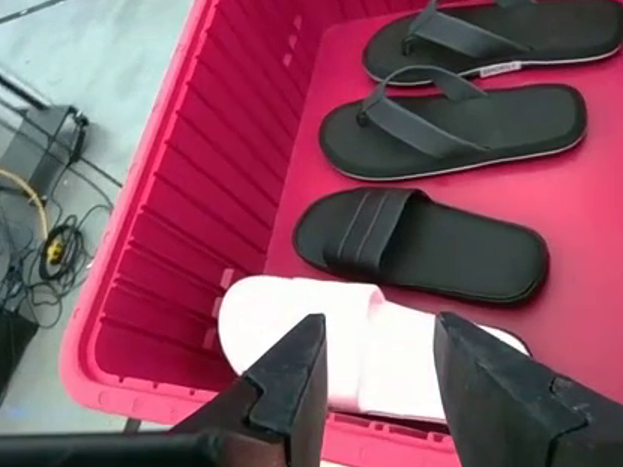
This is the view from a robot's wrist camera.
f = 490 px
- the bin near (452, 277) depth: 0.445 m
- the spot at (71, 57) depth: 3.061 m
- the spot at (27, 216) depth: 2.508 m
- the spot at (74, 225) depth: 2.319 m
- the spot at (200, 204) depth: 0.483 m
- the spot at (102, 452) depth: 0.035 m
